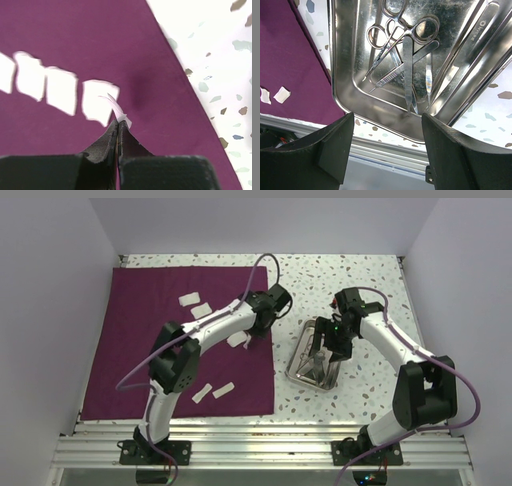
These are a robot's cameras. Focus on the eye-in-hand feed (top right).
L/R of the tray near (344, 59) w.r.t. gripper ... Left
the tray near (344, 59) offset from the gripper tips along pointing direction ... 9.0 cm
